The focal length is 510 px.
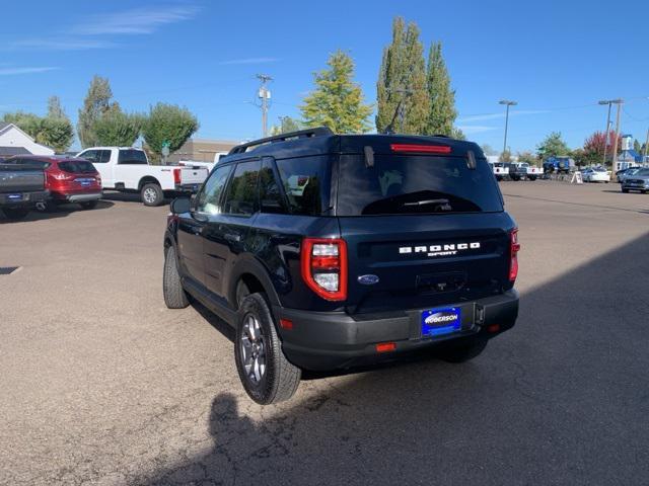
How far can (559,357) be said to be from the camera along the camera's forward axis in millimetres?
4562

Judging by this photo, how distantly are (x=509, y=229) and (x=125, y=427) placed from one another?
9.75 ft

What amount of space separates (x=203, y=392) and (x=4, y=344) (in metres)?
2.32

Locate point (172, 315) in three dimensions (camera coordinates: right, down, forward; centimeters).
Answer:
(-172, 82, 578)

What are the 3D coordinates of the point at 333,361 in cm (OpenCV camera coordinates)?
(5, 73, 313)

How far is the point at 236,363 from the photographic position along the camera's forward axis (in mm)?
3943

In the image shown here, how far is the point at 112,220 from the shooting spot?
48.3 ft

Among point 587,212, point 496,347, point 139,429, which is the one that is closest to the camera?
point 139,429

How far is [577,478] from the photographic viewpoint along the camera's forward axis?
9.09 ft

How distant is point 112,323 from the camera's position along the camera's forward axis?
18.0 ft

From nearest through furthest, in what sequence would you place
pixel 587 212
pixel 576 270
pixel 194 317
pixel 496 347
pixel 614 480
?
pixel 614 480, pixel 496 347, pixel 194 317, pixel 576 270, pixel 587 212

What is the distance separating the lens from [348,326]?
301 cm

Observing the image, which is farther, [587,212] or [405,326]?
[587,212]

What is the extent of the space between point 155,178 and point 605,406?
1699 cm

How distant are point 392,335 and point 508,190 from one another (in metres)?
35.7

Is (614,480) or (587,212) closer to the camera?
(614,480)

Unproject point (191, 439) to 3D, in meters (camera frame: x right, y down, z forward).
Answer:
(-0.83, 1.22, 3.16)

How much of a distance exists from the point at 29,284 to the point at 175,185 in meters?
11.2

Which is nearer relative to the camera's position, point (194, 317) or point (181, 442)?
point (181, 442)

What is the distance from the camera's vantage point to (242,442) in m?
3.12

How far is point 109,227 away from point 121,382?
33.5ft

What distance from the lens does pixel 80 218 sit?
15.1 metres

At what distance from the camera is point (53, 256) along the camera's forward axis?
30.4ft
